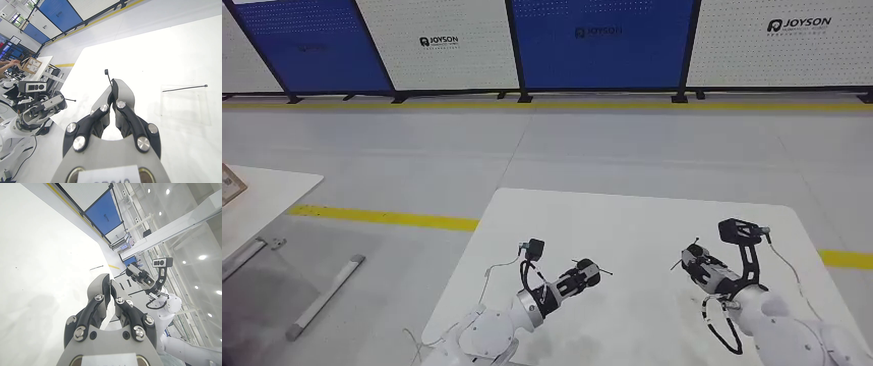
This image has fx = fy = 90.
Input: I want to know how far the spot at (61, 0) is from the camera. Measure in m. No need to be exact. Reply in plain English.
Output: 2.1 m from the camera.
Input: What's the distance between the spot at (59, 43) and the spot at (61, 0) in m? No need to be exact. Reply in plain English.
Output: Around 1.4 m.
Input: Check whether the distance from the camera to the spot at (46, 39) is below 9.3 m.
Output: yes
